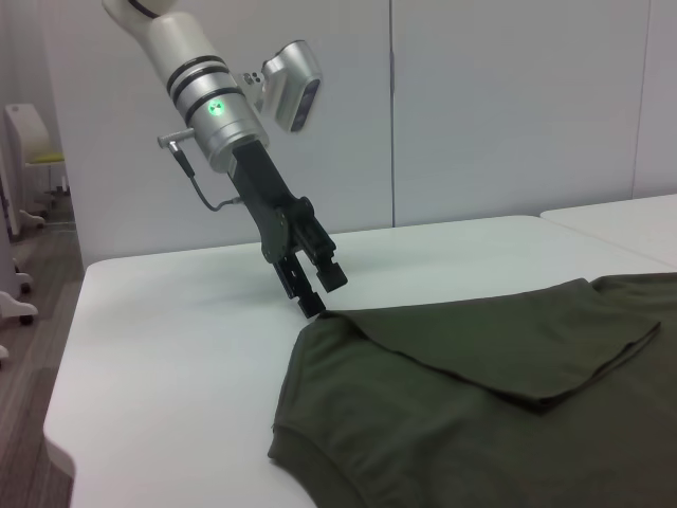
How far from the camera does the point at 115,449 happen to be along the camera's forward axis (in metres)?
0.384

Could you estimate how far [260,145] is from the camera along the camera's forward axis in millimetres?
557

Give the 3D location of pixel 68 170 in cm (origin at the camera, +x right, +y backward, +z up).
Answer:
(-32.2, -75.3, 9.9)

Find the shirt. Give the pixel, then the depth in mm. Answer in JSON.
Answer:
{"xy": [477, 423], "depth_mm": 384}

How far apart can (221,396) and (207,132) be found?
228 mm

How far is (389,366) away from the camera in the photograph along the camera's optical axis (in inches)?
18.37

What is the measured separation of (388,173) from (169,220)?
0.292 m

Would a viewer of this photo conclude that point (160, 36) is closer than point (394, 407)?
No

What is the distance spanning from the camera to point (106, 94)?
740mm

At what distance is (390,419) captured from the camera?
1.282 ft

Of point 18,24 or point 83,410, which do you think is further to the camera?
point 18,24

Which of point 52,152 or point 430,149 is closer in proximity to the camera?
point 430,149

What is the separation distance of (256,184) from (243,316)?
0.411 feet

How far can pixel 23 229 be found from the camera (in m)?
2.745

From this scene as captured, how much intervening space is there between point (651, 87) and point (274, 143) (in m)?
0.562

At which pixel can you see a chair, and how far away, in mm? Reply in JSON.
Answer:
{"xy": [33, 147], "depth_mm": 2455}

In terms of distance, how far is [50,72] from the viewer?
0.712m

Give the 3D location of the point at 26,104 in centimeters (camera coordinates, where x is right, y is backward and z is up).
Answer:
(-126.0, -256.4, 60.1)

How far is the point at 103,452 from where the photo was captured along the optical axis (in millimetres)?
382
